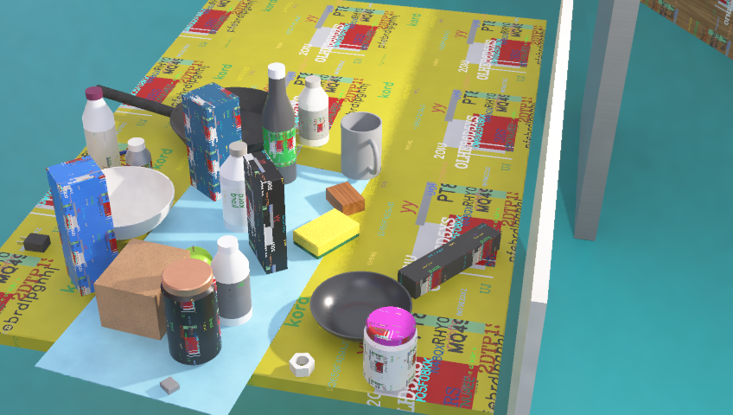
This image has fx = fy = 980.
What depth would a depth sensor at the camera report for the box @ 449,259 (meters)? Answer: 1.60 m
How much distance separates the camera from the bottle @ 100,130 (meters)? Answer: 1.78 m
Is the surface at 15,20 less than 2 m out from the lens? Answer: no
